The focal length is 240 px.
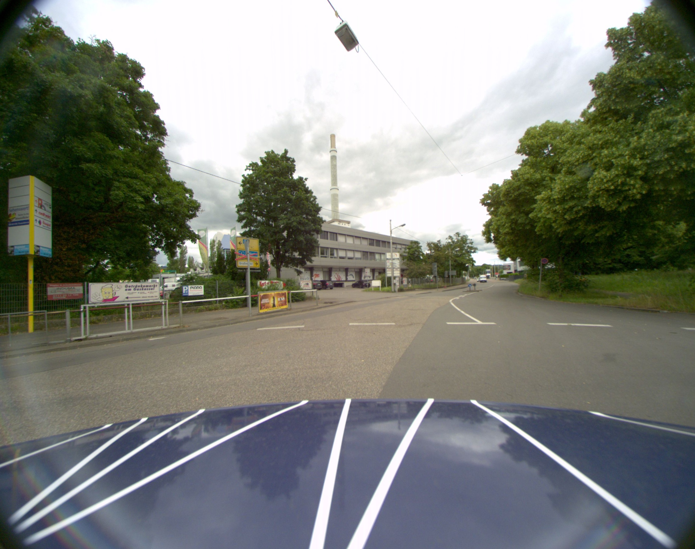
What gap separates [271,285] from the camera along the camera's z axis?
15.7 metres

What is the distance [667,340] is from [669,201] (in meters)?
7.05

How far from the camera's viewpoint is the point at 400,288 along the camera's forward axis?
32627 millimetres

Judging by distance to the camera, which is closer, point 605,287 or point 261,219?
point 261,219

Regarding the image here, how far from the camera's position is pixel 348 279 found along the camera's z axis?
5484 centimetres

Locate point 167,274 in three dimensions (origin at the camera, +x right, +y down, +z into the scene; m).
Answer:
(-57.99, -0.77, 77.86)

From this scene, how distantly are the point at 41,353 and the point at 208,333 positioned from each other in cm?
379

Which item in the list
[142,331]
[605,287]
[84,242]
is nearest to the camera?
[142,331]

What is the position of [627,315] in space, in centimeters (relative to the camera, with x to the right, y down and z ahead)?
(1179, 162, 1031)

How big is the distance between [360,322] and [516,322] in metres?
5.78

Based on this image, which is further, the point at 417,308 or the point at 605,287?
the point at 605,287

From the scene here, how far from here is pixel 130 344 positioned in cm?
718

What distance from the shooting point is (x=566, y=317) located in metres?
9.90

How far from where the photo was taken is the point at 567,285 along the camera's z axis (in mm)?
18442

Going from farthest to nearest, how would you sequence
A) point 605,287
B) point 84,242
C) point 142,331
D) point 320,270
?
point 320,270 > point 605,287 > point 84,242 > point 142,331

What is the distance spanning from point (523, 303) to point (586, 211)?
7.27m

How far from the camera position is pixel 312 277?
47350 millimetres

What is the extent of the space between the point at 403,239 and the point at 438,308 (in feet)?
186

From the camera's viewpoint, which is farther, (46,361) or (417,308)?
(417,308)

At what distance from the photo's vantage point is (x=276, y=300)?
11733 millimetres

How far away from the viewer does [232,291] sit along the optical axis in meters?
14.3

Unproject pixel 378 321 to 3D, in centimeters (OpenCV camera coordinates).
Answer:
(120, 177, 991)

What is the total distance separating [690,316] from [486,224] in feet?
62.6
